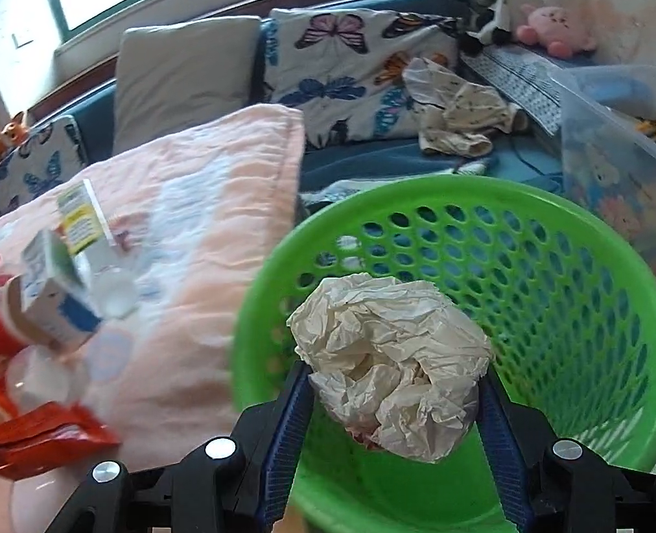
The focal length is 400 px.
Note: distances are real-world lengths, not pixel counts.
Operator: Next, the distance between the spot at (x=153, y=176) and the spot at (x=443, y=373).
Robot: Approximately 49.2 cm
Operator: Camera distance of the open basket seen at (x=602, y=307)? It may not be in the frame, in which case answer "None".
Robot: Approximately 24.2 cm
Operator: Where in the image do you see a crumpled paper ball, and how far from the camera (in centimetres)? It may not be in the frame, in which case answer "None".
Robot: (x=395, y=355), 10.4 cm
